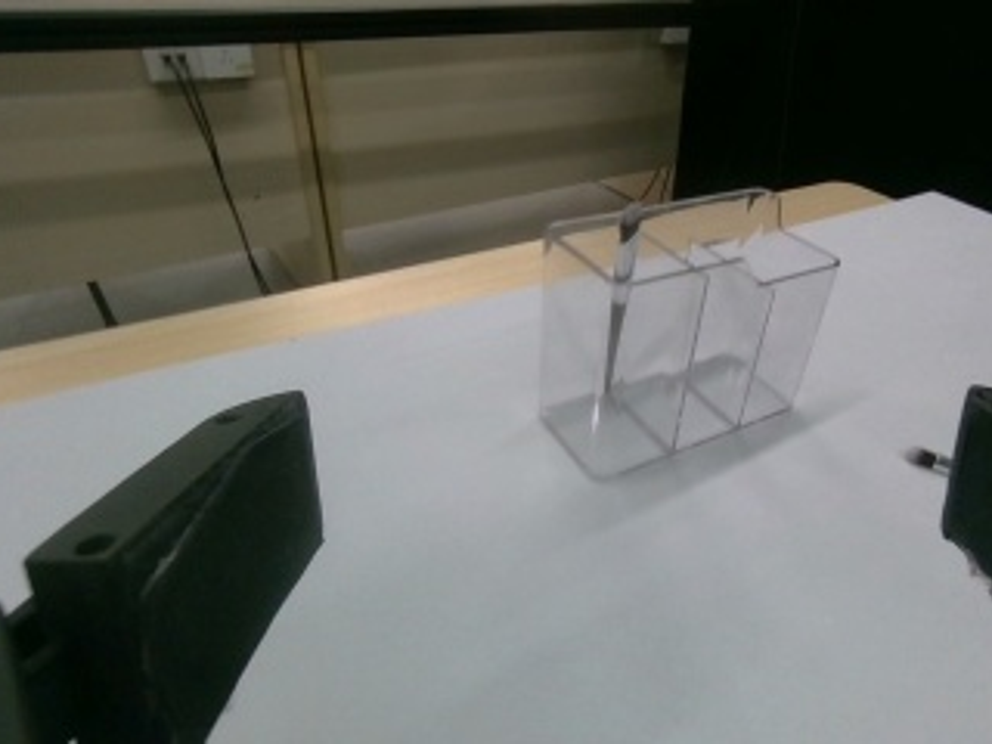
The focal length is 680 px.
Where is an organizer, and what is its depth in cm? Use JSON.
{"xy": [686, 286], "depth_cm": 26.1}
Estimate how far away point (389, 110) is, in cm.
144.1
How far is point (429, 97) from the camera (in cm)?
148.0
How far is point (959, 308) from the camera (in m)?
0.461
